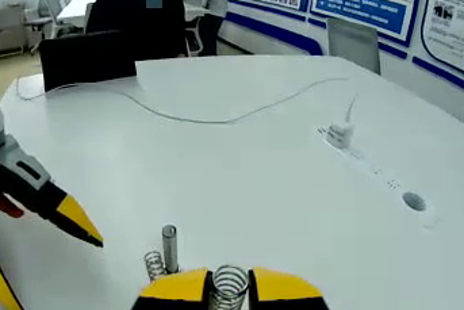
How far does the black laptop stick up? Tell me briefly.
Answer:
It stands 10 cm high.
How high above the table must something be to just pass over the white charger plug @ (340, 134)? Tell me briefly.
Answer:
Its top is 4 cm up.
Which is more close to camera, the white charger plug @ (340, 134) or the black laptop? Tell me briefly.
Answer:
The white charger plug is closer.
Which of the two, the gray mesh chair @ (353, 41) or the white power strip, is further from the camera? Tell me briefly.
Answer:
The gray mesh chair sits farther back.
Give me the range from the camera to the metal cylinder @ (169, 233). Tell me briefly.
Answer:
It's 20 cm away.
